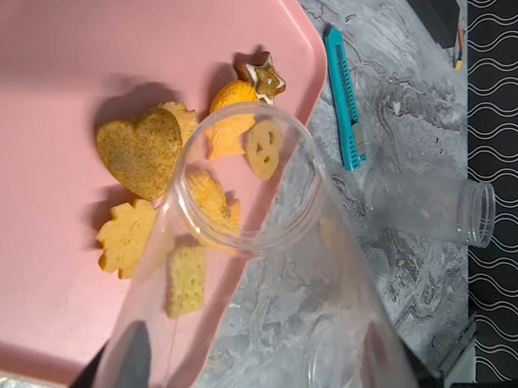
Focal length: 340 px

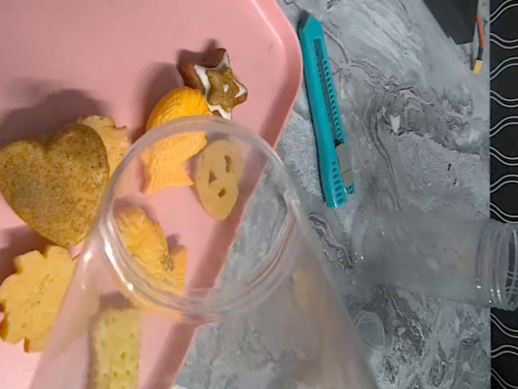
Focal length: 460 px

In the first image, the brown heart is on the left.
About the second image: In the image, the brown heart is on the left.
